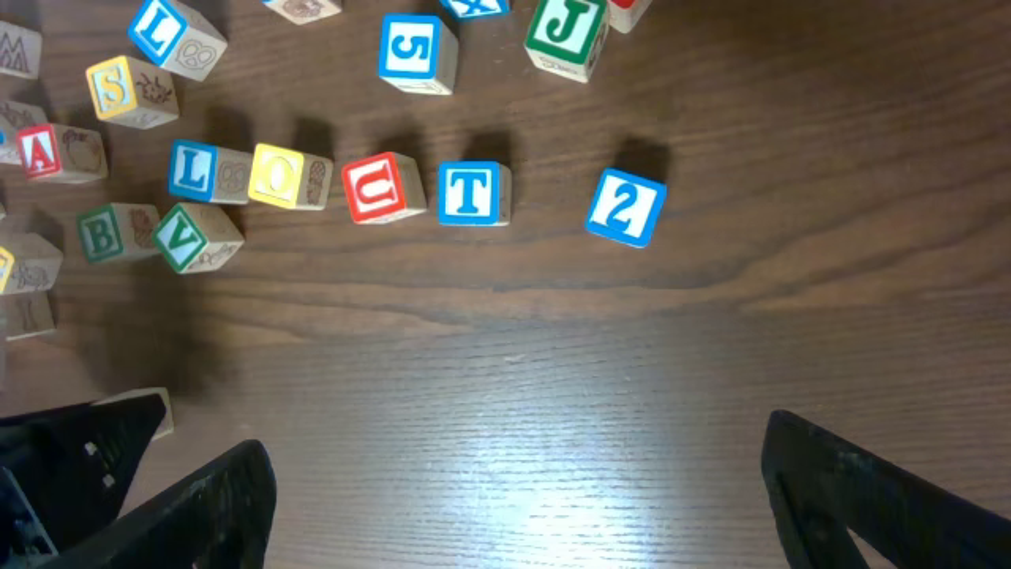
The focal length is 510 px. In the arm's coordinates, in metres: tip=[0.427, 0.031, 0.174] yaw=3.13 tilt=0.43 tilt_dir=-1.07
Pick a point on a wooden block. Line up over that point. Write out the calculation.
Wooden block: at (198, 237)
Where the gripper would land: (577, 330)
Gap right in the image ≈ -0.208 m
Gap up in the image ≈ 0.049 m
Image right, in the arm's axes = (cos(yaw), sin(yaw)) = (cos(3.13), sin(3.13)) = (-1.000, 0.012)
Image up, in the arm's axes = (-sin(yaw), cos(yaw)) = (-0.012, -1.000)
Move = gap right × image right + gap up × image up = -0.208 × (-1.000, 0.012) + 0.049 × (-0.012, -1.000) = (0.207, -0.051) m
Target = tip + move = (0.427, 0.031) + (0.207, -0.051) = (0.634, -0.020) m
Length of the move = √(0.207² + (-0.051)²) = 0.213 m
Lined up before moving (within 0.02 m)? 0.213 ≥ 0.02, so no
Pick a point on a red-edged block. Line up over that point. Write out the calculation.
Red-edged block: at (384, 188)
Where the gripper would land: (577, 330)
Gap right in the image ≈ -0.094 m
Gap up in the image ≈ 0.073 m
Image right, in the arm's axes = (cos(yaw), sin(yaw)) = (cos(3.13), sin(3.13)) = (-1.000, 0.012)
Image up, in the arm's axes = (-sin(yaw), cos(yaw)) = (-0.012, -1.000)
Move = gap right × image right + gap up × image up = -0.094 × (-1.000, 0.012) + 0.073 × (-0.012, -1.000) = (0.093, -0.074) m
Target = tip + move = (0.427, 0.031) + (0.093, -0.074) = (0.520, -0.043) m
Length of the move = √(0.093² + (-0.074)²) = 0.119 m
Lined up before moving (within 0.02 m)? 0.119 ≥ 0.02, so no
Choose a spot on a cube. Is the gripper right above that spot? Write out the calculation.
Cube: at (419, 48)
Where the gripper would land: (577, 330)
Gap right in the image ≈ -0.074 m
Gap up in the image ≈ 0.140 m
Image right, in the arm's axes = (cos(yaw), sin(yaw)) = (cos(3.13), sin(3.13)) = (-1.000, 0.012)
Image up, in the arm's axes = (-sin(yaw), cos(yaw)) = (-0.012, -1.000)
Move = gap right × image right + gap up × image up = -0.074 × (-1.000, 0.012) + 0.140 × (-0.012, -1.000) = (0.072, -0.141) m
Target = tip + move = (0.427, 0.031) + (0.072, -0.141) = (0.499, -0.110) m
Length of the move = √(0.072² + (-0.141)²) = 0.158 m
Lined up (within 0.02 m)? 0.158 ≥ 0.02, so no
